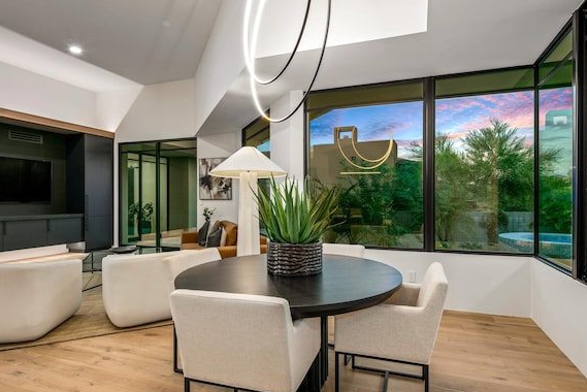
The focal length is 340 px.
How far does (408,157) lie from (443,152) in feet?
1.19

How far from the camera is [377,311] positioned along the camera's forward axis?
169 cm

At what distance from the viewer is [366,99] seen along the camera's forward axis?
3.95 m

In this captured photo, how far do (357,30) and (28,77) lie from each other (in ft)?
20.8

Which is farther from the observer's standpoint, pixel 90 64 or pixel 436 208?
pixel 90 64

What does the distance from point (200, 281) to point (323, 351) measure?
943 mm

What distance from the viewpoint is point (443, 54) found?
9.99ft

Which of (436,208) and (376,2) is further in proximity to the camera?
(436,208)

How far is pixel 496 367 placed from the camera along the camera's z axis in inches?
89.3

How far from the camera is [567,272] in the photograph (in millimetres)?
2465

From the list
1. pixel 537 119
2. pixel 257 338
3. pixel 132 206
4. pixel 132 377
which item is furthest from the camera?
pixel 132 206

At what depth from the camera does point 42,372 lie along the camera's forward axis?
226 cm

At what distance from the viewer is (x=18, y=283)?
2.63m

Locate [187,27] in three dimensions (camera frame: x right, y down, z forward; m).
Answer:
(-1.43, -2.27, 4.65)

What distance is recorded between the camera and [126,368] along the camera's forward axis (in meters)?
2.31

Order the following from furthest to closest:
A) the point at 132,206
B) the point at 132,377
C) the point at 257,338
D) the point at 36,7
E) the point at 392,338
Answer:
the point at 132,206
the point at 36,7
the point at 132,377
the point at 392,338
the point at 257,338

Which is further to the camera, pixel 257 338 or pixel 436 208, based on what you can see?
pixel 436 208

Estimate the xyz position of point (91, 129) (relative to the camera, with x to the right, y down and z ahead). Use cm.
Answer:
(-401, -132, 685)

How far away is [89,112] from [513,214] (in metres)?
7.96

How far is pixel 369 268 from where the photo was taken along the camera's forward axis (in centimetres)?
208

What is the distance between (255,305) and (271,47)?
2.55 metres

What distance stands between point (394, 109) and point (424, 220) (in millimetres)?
1286

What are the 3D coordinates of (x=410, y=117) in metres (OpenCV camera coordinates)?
(1.30, -0.88, 3.76)
